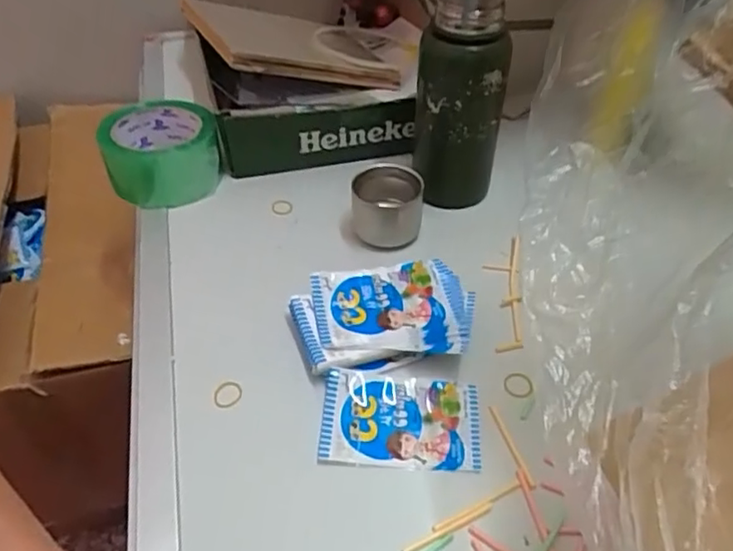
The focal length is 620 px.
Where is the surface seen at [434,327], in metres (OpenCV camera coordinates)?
(0.049, 0.037, 0.444)

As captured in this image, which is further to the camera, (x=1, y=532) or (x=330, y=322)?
(x=330, y=322)

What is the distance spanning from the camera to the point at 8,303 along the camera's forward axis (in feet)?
2.256

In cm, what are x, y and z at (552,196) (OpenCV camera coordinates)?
(8.9, -3.8, 29.6)

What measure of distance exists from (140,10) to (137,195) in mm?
360

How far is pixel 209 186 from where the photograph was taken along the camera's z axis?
580 mm

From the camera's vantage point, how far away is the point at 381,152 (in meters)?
0.629

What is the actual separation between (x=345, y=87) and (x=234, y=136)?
155 millimetres

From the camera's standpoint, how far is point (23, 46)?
39.01 inches

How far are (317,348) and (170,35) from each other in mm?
565

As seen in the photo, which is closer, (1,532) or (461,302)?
(1,532)

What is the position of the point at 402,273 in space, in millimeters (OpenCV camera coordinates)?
(28, -2, 477)

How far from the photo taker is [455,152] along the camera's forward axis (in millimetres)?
534

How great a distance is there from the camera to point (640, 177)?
284 millimetres

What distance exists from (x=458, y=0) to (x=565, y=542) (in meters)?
0.377

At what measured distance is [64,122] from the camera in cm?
94.3

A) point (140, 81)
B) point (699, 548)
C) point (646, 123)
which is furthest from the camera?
point (140, 81)

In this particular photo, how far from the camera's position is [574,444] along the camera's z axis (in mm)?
259

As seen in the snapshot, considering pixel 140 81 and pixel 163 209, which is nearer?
pixel 163 209

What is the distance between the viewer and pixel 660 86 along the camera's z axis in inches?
10.65

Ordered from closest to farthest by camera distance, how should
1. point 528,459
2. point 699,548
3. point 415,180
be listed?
1. point 699,548
2. point 528,459
3. point 415,180

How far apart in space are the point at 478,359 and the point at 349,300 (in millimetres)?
104

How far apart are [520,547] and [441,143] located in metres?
0.321
